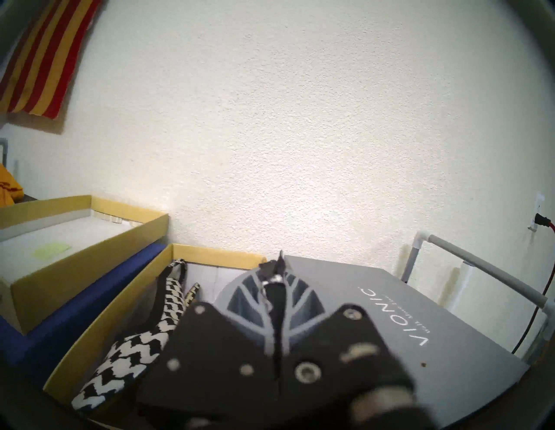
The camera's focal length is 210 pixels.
Input: Which sits in front relative to the camera, the surface at (130, 275) or the surface at (289, 223)?
Output: the surface at (130, 275)
Input: Next: the surface at (80, 210) or the surface at (397, 321), which is closer to the camera?
Output: the surface at (397, 321)
Input: What depth would a depth sensor at the camera report for the surface at (326, 110)?
Output: 0.332 m
Input: I need the actual distance from the surface at (326, 110) to the surface at (431, 104), not the on-screen one.
Output: 0.205 m
Input: Which of these is closer to the viewer: the surface at (87, 258) or the surface at (431, 104)?
Output: the surface at (87, 258)
Input: Q: distance between the surface at (80, 210) and the surface at (130, 275)?
Output: 0.203 m
Input: Say how far the surface at (87, 258) is from the surface at (397, 321).
Output: 0.280 m
